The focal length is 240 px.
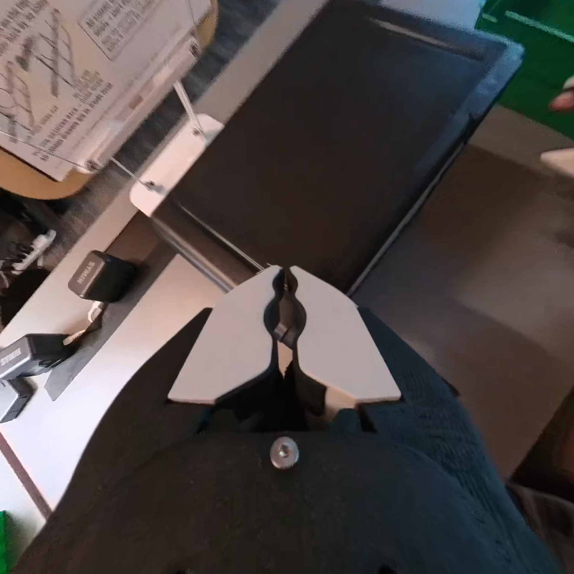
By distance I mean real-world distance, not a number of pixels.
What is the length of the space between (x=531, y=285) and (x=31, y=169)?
2.056 feet

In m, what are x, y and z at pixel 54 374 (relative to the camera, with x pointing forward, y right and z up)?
(0.426, -0.411, -0.154)

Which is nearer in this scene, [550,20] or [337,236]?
[337,236]

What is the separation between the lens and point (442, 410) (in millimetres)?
60

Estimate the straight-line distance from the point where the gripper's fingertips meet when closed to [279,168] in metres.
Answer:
0.09

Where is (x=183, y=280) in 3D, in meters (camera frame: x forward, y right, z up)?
(0.419, -0.180, 0.012)

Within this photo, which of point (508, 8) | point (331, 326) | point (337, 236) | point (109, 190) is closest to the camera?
point (331, 326)

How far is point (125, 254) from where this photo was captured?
1.475ft

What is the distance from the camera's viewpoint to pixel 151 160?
1.583ft

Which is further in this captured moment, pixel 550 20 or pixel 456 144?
pixel 550 20

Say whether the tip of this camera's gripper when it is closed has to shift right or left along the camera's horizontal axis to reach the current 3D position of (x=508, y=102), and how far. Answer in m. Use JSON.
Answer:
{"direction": "right", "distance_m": 0.340}

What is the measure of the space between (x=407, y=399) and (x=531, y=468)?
1.447 ft

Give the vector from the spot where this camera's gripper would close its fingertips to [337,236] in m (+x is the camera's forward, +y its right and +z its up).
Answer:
(0.018, 0.034, 0.024)

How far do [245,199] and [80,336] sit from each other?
1.476ft

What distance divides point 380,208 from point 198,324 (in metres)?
0.14

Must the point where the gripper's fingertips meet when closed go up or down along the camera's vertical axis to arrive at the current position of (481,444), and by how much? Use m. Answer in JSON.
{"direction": "down", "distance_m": 0.045}

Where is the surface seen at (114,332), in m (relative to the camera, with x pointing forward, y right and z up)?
(0.422, -0.303, -0.080)

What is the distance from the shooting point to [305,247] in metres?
0.16

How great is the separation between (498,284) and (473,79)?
27.1cm

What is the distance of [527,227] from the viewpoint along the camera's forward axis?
1.108 feet

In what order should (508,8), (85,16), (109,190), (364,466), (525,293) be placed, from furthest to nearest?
(109,190) > (508,8) > (525,293) > (85,16) > (364,466)

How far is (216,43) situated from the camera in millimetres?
1491

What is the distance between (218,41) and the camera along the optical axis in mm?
1491

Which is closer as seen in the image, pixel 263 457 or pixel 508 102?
pixel 263 457

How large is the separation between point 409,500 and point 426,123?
8.15 inches

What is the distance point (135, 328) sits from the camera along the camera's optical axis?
0.42 m

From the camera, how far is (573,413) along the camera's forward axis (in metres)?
0.31
